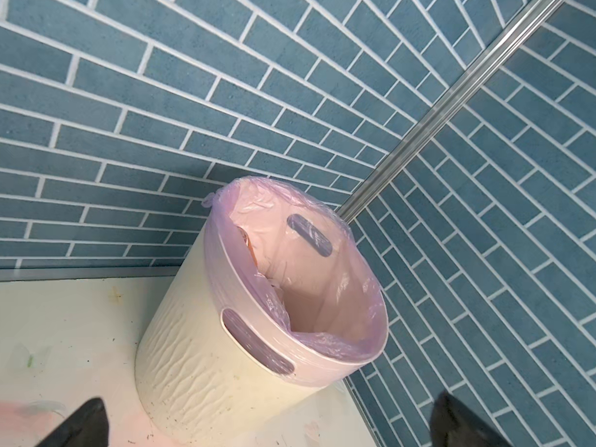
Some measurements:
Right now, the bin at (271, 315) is two hundred ten millimetres from the gripper tips.
